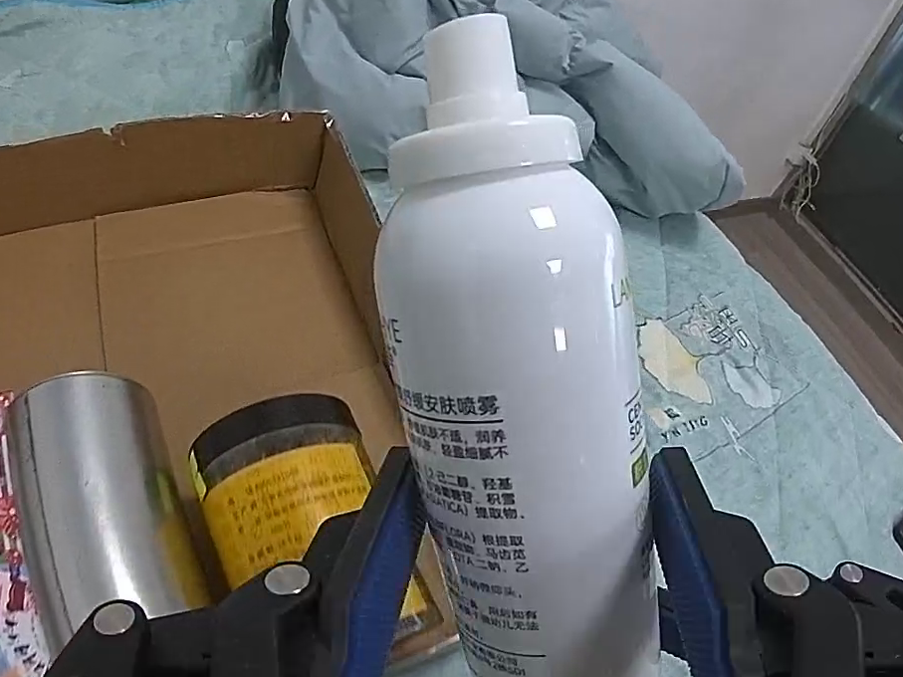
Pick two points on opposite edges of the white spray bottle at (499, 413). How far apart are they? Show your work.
True size ~ 3.9 cm
Edges: (406, 428), (638, 393)
Size in the image = sqrt((638 - 406)**2 + (428 - 393)**2) = 235 px
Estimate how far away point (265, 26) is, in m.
0.647
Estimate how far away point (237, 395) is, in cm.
33.5
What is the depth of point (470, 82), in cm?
9.0
